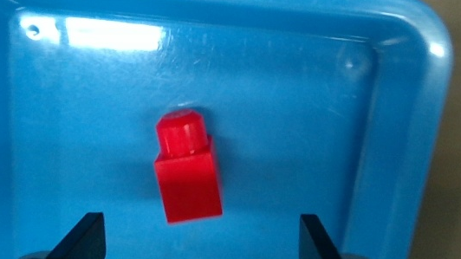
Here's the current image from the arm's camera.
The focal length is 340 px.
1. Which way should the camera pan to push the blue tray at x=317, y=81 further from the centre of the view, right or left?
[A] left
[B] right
A
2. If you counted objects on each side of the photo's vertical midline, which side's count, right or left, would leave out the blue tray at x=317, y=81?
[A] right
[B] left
B
